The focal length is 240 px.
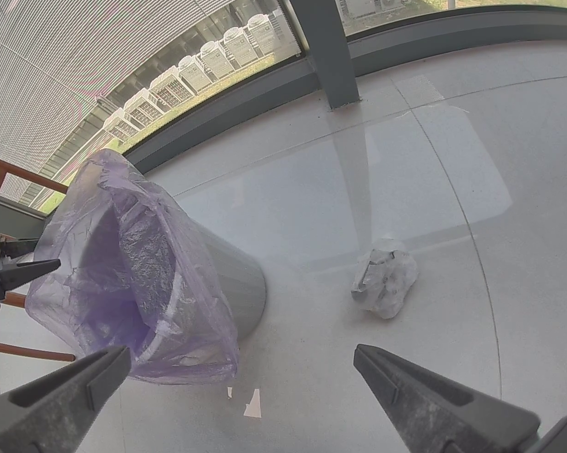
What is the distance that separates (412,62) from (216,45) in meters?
0.440

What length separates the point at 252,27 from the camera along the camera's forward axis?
42.1 centimetres

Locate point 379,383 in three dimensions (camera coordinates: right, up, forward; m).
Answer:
(0.035, -0.052, 0.070)

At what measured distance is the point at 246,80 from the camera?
539 millimetres

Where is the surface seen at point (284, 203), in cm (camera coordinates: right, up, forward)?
(0.3, 4.3, 45.5)

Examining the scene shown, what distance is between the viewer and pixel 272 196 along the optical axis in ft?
1.540

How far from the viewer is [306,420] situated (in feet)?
1.028

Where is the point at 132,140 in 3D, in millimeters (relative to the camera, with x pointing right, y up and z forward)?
(-470, 281, 637)

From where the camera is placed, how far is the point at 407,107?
1.405 feet

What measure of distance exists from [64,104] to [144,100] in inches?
9.53

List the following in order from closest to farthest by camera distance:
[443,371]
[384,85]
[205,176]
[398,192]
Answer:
[443,371]
[398,192]
[384,85]
[205,176]

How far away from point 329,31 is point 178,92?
0.414 m

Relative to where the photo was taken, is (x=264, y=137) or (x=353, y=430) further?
(x=264, y=137)

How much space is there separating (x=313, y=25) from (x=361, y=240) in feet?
1.130

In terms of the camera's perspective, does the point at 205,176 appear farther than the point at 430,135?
Yes

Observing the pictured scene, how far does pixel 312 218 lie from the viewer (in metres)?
0.427

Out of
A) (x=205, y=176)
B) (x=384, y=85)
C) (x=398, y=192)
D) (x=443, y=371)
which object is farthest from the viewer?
(x=205, y=176)

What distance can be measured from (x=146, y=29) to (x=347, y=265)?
61.6 cm

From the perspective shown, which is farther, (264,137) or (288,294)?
(264,137)

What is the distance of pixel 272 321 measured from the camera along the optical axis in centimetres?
39.1

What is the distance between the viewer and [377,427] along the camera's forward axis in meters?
0.279

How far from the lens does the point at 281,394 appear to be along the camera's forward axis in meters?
0.340

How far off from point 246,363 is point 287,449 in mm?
166
